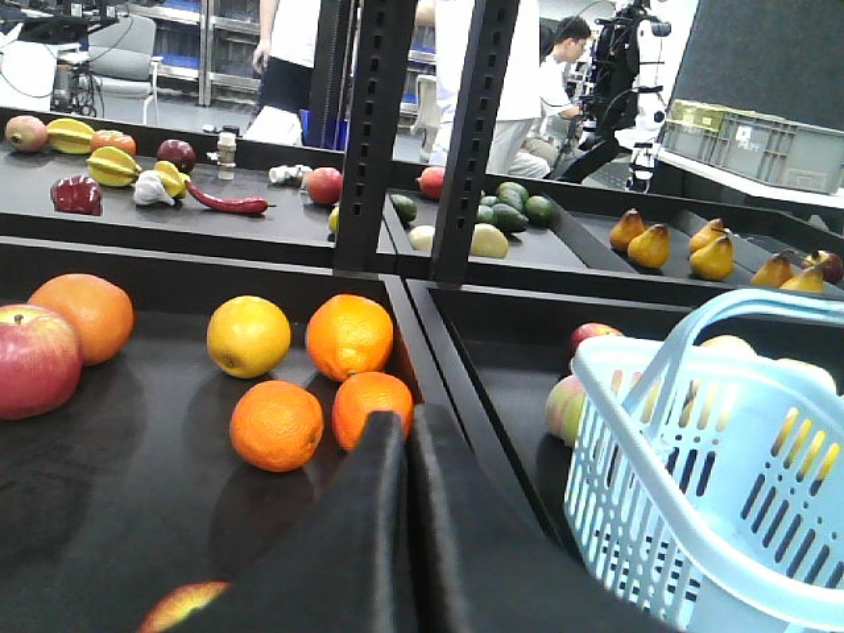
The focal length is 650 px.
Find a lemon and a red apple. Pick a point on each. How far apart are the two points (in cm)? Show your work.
Lemon: at (247, 339), depth ≈ 64.5 cm
Red apple: at (40, 343), depth ≈ 53.4 cm
Difference across the image ≈ 14.0 cm
Depth difference = 64.5 - 53.4 = 11.1 cm
Distance = sqrt(difference across the image^2 + depth difference^2) = sqrt(14.0^2 + 11.1^2) = 17.9 cm
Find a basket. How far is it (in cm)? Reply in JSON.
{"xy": [710, 438], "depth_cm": 56.1}
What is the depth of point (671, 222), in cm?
174.5
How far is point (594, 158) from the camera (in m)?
2.666
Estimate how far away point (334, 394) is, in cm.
67.9
